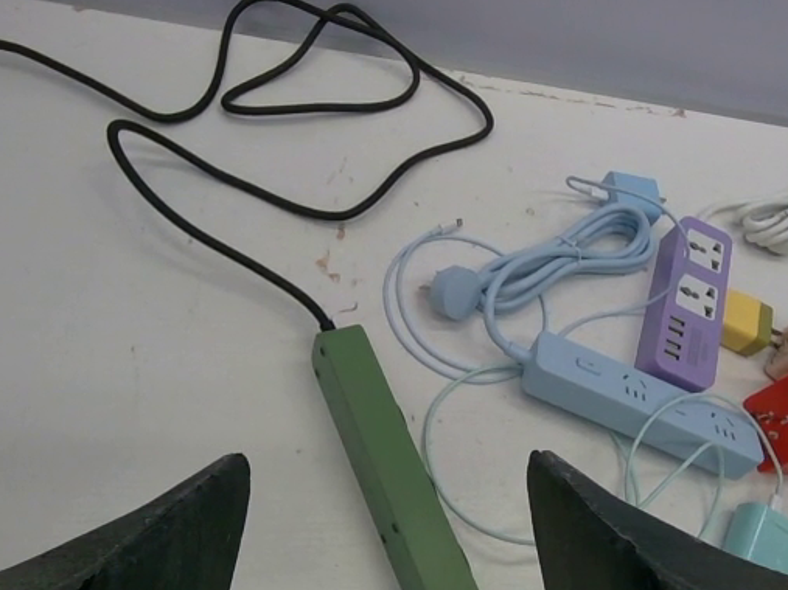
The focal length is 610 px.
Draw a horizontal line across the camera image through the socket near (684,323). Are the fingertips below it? Yes.
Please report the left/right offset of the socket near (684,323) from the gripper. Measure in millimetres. I need to move sideways to line up with the socket near (684,323), and the move is 206 mm to the right.
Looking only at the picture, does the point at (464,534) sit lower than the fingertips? Yes.
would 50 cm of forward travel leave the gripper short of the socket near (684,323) no
